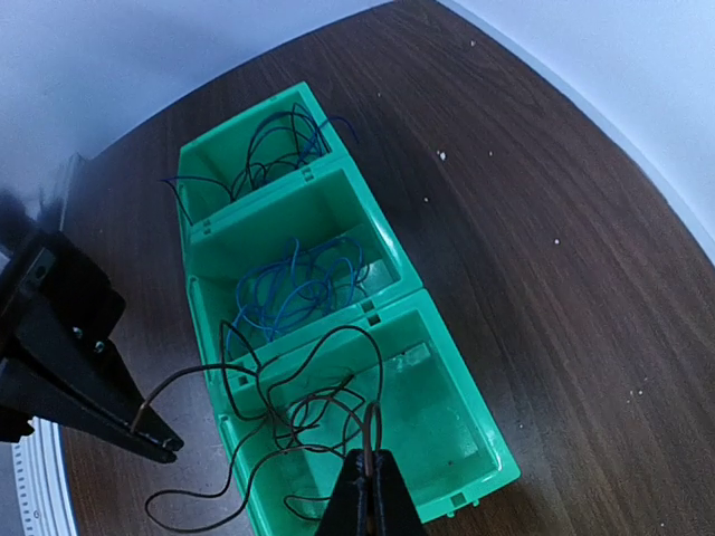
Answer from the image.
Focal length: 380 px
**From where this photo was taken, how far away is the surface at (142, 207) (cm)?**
About 43.2 cm.

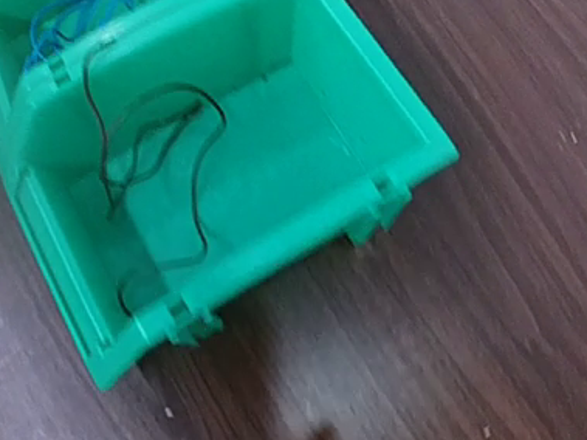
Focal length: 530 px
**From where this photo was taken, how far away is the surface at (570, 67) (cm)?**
About 31.1 cm.

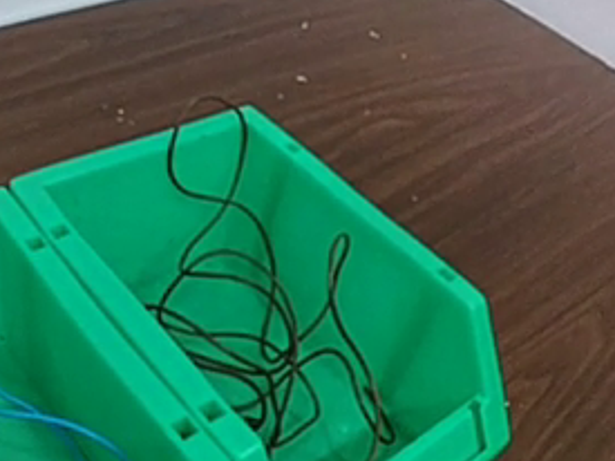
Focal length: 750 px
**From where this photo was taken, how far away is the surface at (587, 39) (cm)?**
About 75.5 cm.

